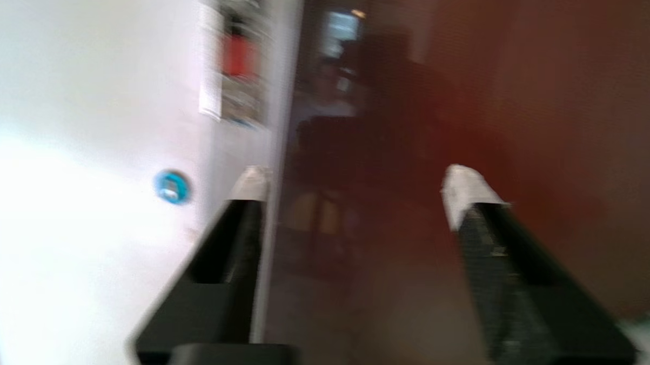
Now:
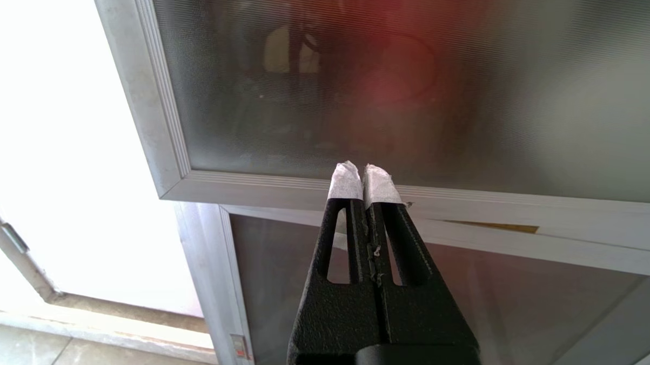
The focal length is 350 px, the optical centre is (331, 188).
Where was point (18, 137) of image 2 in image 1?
[42, 361]
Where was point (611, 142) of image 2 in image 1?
out of view
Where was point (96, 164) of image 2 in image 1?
out of view
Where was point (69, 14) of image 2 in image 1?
[131, 290]
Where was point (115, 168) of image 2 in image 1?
out of view
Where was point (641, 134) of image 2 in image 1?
out of view
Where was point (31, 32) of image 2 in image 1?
[93, 295]
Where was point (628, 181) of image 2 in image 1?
out of view
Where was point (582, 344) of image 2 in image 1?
out of view
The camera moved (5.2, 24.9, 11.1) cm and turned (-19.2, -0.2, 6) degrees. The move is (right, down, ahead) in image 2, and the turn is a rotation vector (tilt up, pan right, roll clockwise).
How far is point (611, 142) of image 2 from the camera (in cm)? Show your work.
In image 1: out of view, so can't triangulate
Depth ≈ 26.0 cm
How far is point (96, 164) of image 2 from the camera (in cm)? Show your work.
In image 1: out of view, so can't triangulate
Depth ≈ 66.3 cm
